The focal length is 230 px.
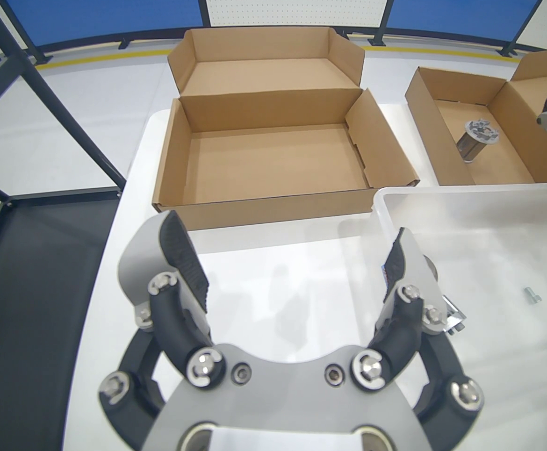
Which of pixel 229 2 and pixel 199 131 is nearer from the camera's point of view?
pixel 199 131

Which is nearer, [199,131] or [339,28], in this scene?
[199,131]

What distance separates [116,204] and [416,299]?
0.603 metres

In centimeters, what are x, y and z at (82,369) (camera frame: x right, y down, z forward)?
(-21.3, 16.1, 24.0)

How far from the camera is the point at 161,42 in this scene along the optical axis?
155.4 centimetres

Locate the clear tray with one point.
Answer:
[472, 195]

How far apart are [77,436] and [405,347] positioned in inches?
13.19

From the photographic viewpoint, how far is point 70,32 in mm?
1349

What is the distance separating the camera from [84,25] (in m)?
1.329

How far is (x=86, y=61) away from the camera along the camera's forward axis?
148.5 cm

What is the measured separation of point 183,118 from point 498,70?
8.487 feet

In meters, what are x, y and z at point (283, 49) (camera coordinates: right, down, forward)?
(0.021, -0.375, 0.454)

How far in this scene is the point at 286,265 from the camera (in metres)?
0.292

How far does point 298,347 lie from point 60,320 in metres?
0.427

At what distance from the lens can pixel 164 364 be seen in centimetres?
24.3

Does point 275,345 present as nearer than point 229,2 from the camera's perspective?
Yes

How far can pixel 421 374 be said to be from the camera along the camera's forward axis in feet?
0.768

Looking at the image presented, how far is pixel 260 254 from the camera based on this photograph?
11.76 inches
